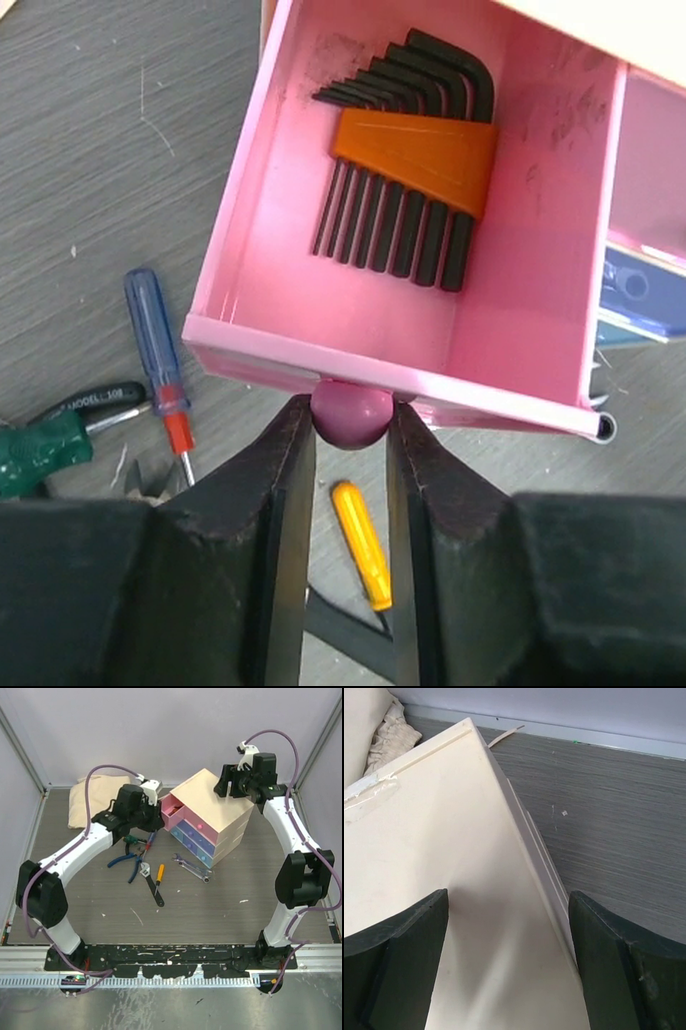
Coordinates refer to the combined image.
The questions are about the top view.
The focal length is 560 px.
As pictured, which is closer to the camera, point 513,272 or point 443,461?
point 443,461

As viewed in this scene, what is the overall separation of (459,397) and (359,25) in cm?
12.9

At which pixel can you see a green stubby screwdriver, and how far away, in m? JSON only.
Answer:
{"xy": [21, 454], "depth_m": 0.270}

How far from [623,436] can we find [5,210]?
15.96 inches

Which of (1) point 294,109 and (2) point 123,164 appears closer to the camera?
(1) point 294,109

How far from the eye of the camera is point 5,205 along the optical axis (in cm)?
31.3

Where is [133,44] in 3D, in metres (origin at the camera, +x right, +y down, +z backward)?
(-0.124, -0.178, -0.333)

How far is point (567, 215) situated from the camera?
0.13 meters

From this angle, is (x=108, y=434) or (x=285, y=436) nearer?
(x=285, y=436)

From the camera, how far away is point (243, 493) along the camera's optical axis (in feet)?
0.27

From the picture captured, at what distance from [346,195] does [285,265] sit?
0.03m

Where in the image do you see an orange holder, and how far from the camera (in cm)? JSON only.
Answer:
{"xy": [411, 157], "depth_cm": 17.0}

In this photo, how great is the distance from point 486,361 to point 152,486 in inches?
9.12

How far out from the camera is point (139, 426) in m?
0.32

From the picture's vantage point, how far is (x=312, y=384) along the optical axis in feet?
0.45

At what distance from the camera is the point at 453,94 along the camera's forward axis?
0.17 m

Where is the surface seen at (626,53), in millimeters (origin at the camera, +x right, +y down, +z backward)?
(57, -58, -110)

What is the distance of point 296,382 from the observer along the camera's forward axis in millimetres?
140

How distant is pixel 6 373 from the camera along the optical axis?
306 mm

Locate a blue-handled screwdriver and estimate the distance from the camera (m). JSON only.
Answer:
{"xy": [156, 336], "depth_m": 0.307}

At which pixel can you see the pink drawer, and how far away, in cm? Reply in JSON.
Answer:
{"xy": [548, 215], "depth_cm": 13.4}
